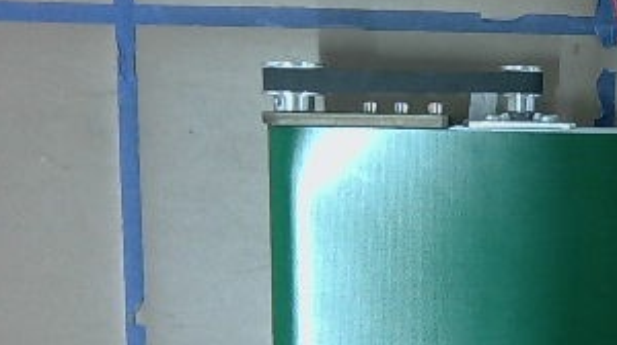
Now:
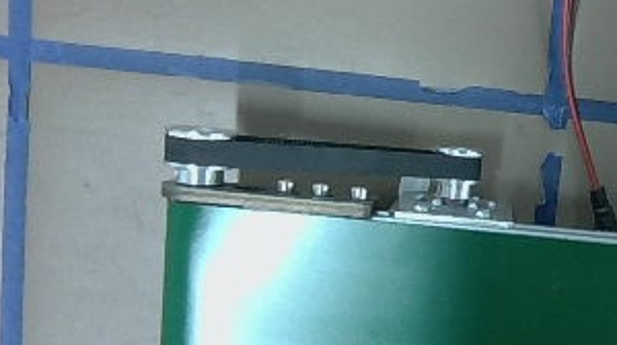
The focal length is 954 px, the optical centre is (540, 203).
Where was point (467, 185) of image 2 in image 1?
[532, 98]
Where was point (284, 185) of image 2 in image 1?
[369, 106]
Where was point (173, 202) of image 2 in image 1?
[273, 127]
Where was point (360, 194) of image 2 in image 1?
[437, 108]
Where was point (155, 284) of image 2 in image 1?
[257, 218]
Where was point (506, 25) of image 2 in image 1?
out of view
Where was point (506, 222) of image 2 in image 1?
[568, 124]
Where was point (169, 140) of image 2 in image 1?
[266, 72]
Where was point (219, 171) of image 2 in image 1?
[310, 96]
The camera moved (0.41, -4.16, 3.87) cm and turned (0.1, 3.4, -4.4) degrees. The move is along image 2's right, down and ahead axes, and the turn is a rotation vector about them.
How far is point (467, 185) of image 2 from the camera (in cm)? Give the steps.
Match in image 1: (532, 98)
Lens distortion: small
Without the rotation = (532, 98) rotated by (-0.1, -3.4, 4.4) degrees = (483, 97)
Disparity in y = 97 − 185 = -88 px
Pixels from centre = 97 − 203 = -106 px
Depth = (focal length × move down − pixels from centre × move ahead) / disparity = (954 × (-4.16) − (-106) × 3.87) / (-88) = (-3968.64 − (-410.22)) / (-88) = -3558.42 / (-88) = 40.4 cm
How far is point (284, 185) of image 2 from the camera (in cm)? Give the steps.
Match in image 1: (369, 106)
Lens distortion: small
Without the rotation = (369, 106) rotated by (-0.1, -3.4, 4.4) degrees = (318, 91)
Disparity in y = 91 − 185 = -94 px
Pixels from centre = 91 − 203 = -112 px
Depth = (focal length × move down − pixels from centre × move ahead) / disparity = (954 × (-4.16) − (-112) × 3.87) / (-94) = (-3968.64 − (-433.44)) / (-94) = -3535.2 / (-94) = 37.6 cm
